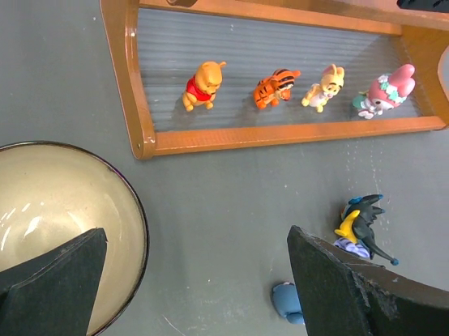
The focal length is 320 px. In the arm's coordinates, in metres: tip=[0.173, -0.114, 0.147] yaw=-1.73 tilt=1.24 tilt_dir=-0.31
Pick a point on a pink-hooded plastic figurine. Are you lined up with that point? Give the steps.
Pink-hooded plastic figurine: at (390, 89)
Going straight down, the gripper lands at: (134, 266)
Gap right in the picture ≈ 0.272 m
Gap up in the picture ≈ 0.209 m
Picture right, in the arm's axes = (cos(yaw), sin(yaw)) = (cos(-1.73), sin(-1.73)) = (-0.159, -0.987)
Picture up, in the arm's axes = (-sin(yaw), cos(yaw)) = (0.987, -0.159)
Move = gap right * picture right + gap up * picture up = 0.272 * (-0.159, -0.987) + 0.209 * (0.987, -0.159) = (0.163, -0.302) m
New position = tip + move = (0.173, -0.114) + (0.163, -0.302) = (0.336, -0.416) m
Length of the move = sqrt(0.163^2 + (-0.302)^2) = 0.343 m
Lined up (within 0.02 m)? 0.343 >= 0.02, so no
